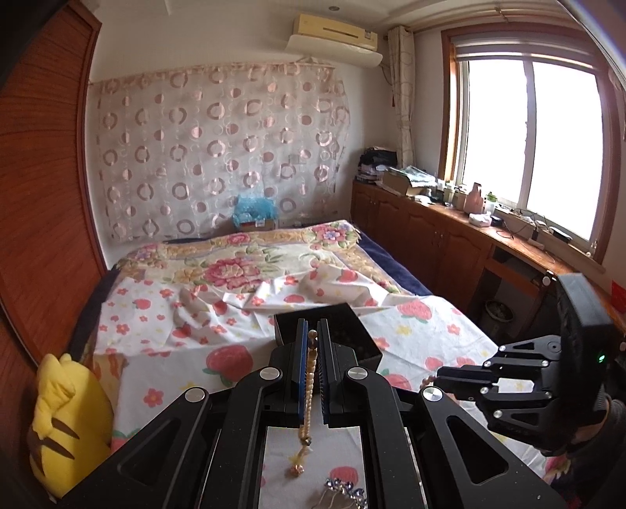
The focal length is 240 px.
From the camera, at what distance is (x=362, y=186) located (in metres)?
2.152

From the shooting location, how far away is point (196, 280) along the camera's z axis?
3.318 ft

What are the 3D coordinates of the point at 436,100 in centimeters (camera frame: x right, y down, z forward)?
(107.1, -144.4, 151.7)

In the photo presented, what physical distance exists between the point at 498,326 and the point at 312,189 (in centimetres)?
188.8

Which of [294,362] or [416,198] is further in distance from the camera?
[416,198]

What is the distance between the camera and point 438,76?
1.387 metres

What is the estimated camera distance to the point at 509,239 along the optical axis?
1048 millimetres

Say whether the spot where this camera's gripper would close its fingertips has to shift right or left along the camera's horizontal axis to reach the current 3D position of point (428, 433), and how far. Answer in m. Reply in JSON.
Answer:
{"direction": "right", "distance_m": 0.034}

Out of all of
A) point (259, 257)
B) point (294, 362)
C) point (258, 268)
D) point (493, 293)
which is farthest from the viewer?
point (493, 293)

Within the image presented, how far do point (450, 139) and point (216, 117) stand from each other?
1926 millimetres

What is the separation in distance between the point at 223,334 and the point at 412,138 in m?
2.198

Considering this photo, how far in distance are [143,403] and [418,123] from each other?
2.482 meters

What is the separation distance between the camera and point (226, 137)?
166.1cm

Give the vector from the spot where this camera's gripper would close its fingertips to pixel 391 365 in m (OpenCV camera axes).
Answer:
(0.129, 0.125, 0.223)

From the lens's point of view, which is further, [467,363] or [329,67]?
[329,67]

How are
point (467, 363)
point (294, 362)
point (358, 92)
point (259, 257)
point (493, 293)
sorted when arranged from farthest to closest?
point (358, 92)
point (493, 293)
point (259, 257)
point (467, 363)
point (294, 362)

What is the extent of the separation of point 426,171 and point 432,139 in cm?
30.3

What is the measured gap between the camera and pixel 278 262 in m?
1.193

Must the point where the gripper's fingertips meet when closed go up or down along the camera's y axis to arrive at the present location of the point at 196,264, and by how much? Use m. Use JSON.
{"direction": "up", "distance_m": 0.046}

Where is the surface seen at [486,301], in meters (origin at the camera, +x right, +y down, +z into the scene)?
(1.205, 0.245, 1.342)

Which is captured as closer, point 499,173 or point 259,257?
point 259,257

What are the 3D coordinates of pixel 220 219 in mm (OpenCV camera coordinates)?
(-810, -409, 1971)

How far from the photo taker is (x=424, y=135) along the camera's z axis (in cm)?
176.6

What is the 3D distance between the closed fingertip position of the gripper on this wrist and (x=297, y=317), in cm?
25.8

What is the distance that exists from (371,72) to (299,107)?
2.911 feet

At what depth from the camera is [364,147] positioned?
212.9 cm

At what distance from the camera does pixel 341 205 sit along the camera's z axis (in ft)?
7.669
